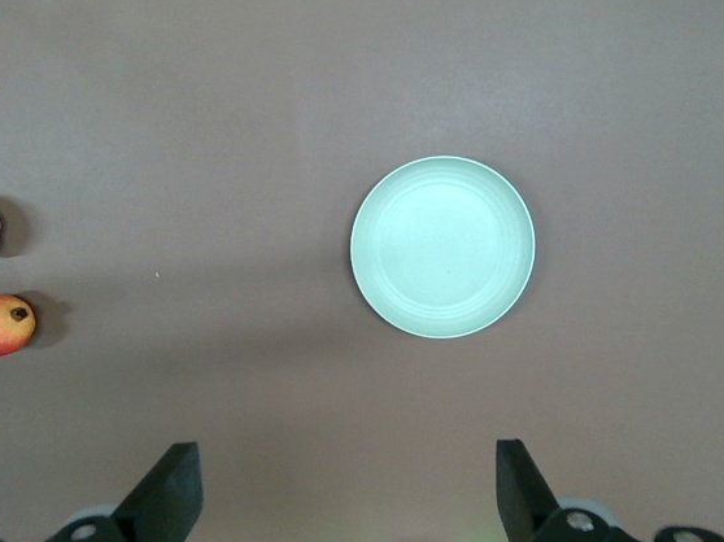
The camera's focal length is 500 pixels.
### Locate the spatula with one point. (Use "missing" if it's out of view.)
missing

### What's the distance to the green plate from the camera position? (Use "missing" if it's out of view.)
24.7 inches

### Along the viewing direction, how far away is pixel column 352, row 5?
23.0 inches

